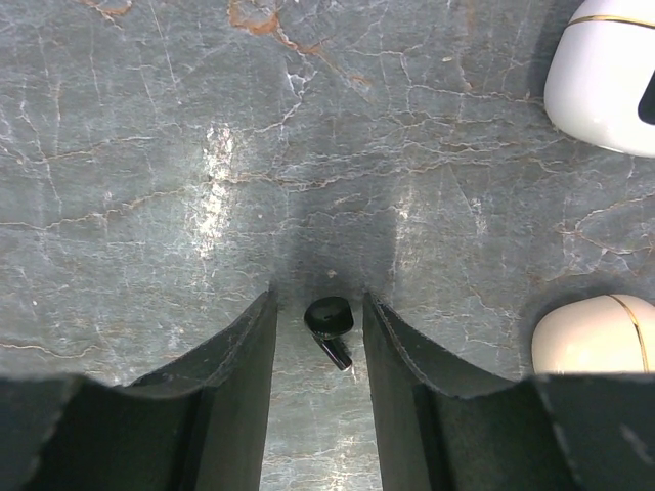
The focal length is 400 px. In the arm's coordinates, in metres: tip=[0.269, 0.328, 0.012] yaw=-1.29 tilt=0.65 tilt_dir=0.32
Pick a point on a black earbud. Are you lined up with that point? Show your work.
Black earbud: pixel (329, 316)
Where the gripper would land, going straight down: (320, 301)
Gap right in the image ≈ 0.004 m
Gap up in the image ≈ -0.005 m
Image right, in the arm's axes = (cos(yaw), sin(yaw)) = (cos(-1.29), sin(-1.29)) = (0.277, -0.961)
Image up, in the arm's axes = (-sin(yaw), cos(yaw)) = (0.961, 0.277)
Move = gap right × image right + gap up × image up = 0.004 × (0.277, -0.961) + (-0.005) × (0.961, 0.277) = (-0.004, -0.005) m
New position = tip + move = (0.269, 0.328) + (-0.004, -0.005) = (0.265, 0.323) m
Distance to move = √((-0.004)² + (-0.005)²) = 0.006 m
Lined up (within 0.02 m)? 0.006 < 0.02, so yes
